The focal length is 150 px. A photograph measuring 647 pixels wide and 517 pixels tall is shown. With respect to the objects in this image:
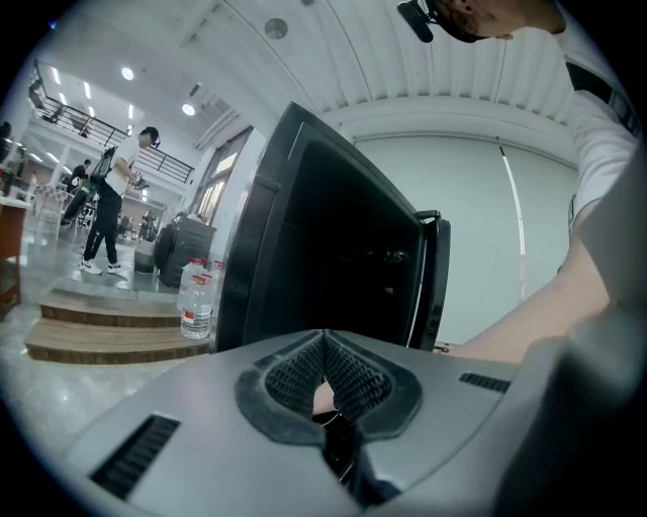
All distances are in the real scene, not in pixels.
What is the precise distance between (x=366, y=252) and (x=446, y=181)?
5.319 feet

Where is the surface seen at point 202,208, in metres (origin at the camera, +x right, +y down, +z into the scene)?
(-3.636, -1.430, 3.845)

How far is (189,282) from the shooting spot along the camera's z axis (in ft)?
3.620

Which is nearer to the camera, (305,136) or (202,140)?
(305,136)

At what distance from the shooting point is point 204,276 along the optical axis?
3.685 feet

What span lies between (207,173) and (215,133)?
1508 mm

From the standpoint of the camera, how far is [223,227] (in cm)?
239.8

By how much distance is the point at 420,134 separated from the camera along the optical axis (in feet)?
4.756

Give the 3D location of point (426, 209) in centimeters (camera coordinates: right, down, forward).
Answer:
(100.9, -45.4, 130.9)

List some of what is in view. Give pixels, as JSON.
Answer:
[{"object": "wooden step", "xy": [102, 343]}]

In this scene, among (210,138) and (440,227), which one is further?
(210,138)

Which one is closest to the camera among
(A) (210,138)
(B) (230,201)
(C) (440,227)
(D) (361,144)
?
(C) (440,227)

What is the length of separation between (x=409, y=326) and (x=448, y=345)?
3.930 feet

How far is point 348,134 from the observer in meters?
1.773

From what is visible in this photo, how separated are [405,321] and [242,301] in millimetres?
355

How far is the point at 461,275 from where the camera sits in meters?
1.064

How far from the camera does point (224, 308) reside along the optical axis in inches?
4.24

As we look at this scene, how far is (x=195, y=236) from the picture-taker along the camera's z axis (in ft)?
5.552
